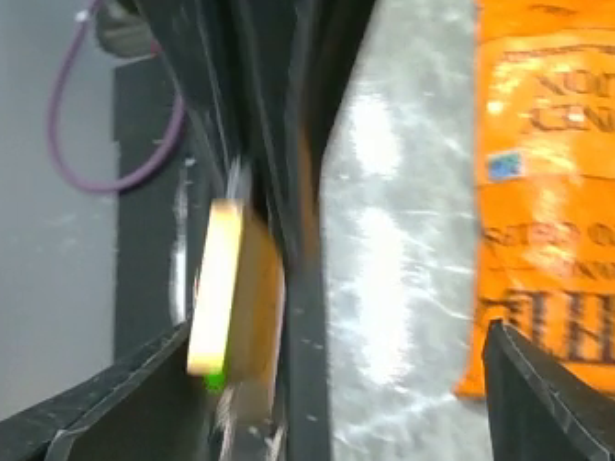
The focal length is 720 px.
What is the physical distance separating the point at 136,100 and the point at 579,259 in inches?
14.06

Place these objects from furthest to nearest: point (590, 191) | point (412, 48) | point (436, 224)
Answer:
point (412, 48), point (436, 224), point (590, 191)

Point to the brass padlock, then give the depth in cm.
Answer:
[232, 291], 13.3 cm

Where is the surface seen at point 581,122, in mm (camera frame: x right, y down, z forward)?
(161, -64, 415)

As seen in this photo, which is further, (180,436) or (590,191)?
(590,191)

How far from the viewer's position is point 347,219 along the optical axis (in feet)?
1.607

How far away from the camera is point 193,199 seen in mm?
531

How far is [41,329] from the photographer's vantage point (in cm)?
54.3

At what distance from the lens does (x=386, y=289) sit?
18.31 inches

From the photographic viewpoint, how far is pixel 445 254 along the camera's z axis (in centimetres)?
45.8

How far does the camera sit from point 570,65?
0.428 meters

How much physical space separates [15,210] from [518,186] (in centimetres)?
39.0

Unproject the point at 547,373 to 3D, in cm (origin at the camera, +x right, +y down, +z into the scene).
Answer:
(3.7, 2.2, 10.9)

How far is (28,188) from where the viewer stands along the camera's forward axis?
0.588 metres

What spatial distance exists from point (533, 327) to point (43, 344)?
1.151 feet

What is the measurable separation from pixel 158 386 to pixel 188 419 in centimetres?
2.0

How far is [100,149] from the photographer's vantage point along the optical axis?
575 millimetres
